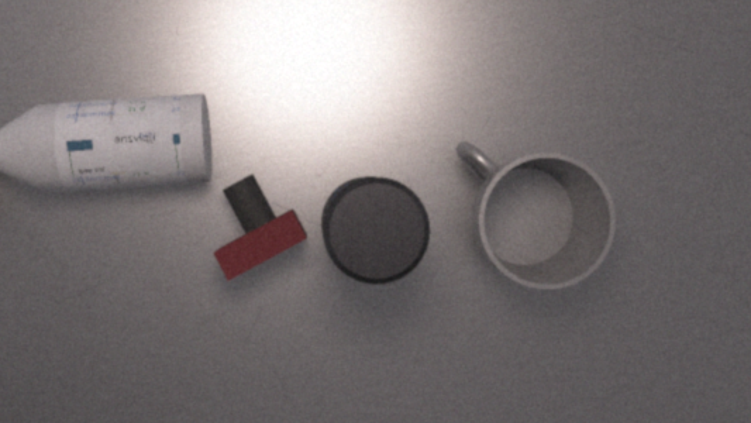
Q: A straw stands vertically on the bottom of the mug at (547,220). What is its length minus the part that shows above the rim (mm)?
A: 74 mm
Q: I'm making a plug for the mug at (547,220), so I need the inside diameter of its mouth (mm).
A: 83 mm
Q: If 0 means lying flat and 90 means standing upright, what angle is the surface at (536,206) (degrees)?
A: 0°
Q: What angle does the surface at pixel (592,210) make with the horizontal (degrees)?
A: 85°
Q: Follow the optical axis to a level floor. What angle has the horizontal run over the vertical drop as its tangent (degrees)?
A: 4°
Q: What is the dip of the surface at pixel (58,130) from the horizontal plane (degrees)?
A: 20°
